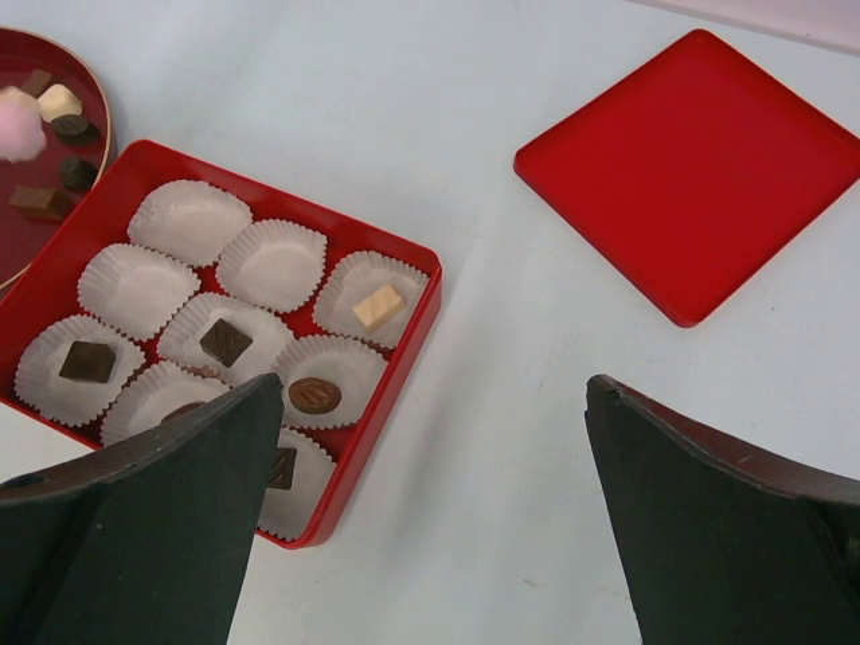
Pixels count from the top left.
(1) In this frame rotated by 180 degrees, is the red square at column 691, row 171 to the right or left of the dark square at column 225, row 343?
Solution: left
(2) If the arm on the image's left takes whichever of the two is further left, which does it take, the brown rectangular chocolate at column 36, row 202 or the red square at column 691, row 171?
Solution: the brown rectangular chocolate
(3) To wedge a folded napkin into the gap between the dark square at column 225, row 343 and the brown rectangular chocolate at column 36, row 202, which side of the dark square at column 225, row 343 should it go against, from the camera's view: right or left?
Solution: left
